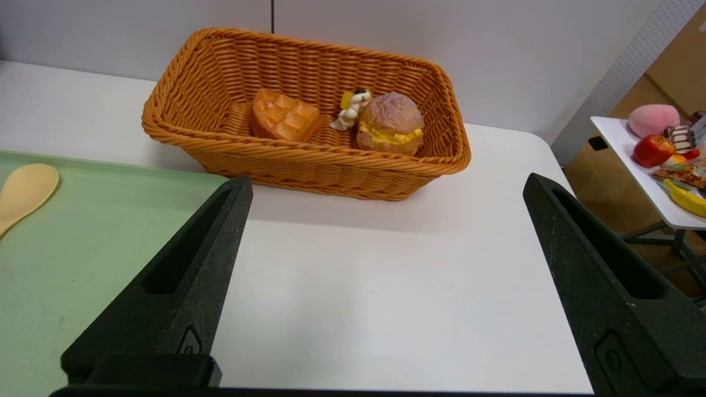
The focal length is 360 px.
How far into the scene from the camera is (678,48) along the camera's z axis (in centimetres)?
260.9

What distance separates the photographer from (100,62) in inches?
18.07

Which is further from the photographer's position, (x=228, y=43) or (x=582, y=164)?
(x=582, y=164)

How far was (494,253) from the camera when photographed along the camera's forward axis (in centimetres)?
38.0

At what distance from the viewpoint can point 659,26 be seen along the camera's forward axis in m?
1.150

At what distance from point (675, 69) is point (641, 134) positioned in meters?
2.325

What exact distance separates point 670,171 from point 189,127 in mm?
1131

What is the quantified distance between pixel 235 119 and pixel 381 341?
0.308 meters

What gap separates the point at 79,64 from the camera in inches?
18.18

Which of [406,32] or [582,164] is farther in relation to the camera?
[582,164]

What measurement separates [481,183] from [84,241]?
42.1 cm

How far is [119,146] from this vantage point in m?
0.394

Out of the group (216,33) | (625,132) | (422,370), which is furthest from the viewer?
(625,132)

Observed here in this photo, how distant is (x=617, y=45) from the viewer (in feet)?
1.500

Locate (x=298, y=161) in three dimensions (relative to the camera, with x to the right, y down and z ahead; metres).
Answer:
(-0.053, -0.038, 0.327)

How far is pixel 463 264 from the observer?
1.191 feet

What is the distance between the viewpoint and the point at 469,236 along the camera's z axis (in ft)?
1.277

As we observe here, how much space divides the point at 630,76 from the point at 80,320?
1.661m

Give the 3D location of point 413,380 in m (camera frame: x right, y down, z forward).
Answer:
(0.045, 0.138, 0.278)

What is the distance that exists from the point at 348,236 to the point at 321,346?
0.373 ft

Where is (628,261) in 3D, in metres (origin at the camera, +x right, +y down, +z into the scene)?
(0.068, 0.014, 0.089)

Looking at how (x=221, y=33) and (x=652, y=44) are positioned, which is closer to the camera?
(x=221, y=33)

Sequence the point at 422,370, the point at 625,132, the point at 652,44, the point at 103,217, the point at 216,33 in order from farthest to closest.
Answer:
1. the point at 652,44
2. the point at 625,132
3. the point at 216,33
4. the point at 103,217
5. the point at 422,370
